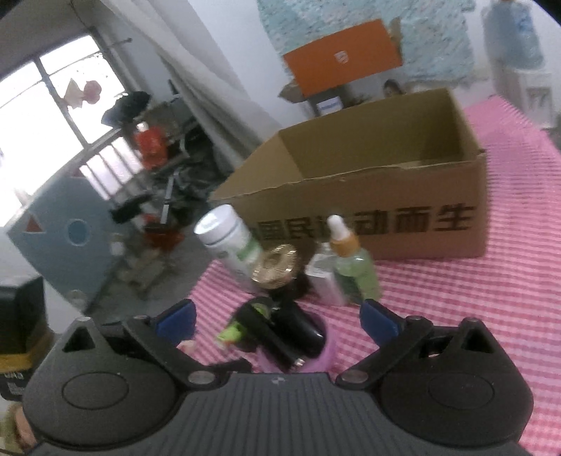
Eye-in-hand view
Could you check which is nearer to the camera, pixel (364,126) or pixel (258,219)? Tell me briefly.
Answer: Pixel (258,219) is the nearer one.
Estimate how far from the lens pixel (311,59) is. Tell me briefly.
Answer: Pixel (311,59) sits about 82.3cm away.
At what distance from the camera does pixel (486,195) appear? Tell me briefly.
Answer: I'd estimate 14.6cm.
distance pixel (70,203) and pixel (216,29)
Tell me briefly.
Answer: I get 158.4cm.
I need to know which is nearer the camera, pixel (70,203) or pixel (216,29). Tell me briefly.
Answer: Pixel (216,29) is the nearer one.
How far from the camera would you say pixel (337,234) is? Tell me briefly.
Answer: Roughly 19.0cm from the viewpoint.
